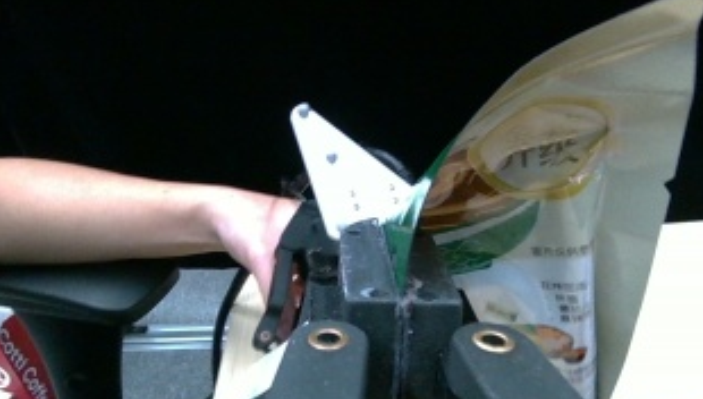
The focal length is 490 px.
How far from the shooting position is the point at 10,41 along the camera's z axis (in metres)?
1.016

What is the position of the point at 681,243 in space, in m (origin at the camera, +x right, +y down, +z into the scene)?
(0.337, 0.046, 0.512)

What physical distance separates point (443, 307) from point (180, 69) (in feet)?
3.386

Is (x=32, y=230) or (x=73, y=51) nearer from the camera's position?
(x=32, y=230)

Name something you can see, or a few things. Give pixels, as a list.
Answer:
- pouch [543,232]

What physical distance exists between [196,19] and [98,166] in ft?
1.420

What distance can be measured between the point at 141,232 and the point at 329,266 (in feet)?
0.597

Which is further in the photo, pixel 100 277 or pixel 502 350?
pixel 100 277

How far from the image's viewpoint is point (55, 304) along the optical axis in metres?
0.376

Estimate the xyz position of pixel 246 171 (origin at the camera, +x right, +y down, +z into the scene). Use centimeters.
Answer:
(-23.5, -6.2, 109.6)

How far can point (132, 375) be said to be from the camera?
1.194 meters

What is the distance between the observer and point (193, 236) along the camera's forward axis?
1.217ft

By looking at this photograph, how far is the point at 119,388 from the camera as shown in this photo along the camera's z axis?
0.490 meters

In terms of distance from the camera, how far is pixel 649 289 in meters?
0.452

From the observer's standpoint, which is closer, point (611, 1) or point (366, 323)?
point (366, 323)

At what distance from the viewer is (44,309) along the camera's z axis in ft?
1.265

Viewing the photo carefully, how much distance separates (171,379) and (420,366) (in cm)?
126.2

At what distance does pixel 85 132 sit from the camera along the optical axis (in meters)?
1.094
